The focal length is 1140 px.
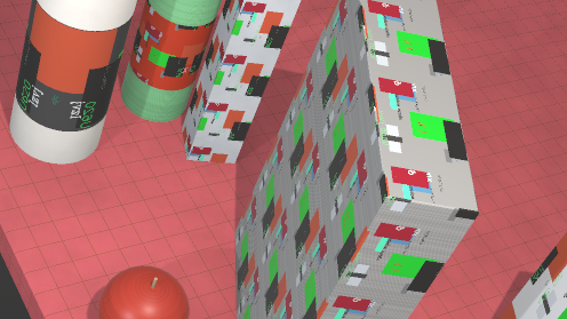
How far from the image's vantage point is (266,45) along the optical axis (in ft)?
2.950

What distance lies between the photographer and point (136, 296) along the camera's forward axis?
0.804m

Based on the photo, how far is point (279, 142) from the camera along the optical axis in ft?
2.805

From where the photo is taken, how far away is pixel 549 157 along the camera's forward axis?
1.139 metres

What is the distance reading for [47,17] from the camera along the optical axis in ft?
2.752

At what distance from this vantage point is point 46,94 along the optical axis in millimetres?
887

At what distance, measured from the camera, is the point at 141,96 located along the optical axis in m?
0.990
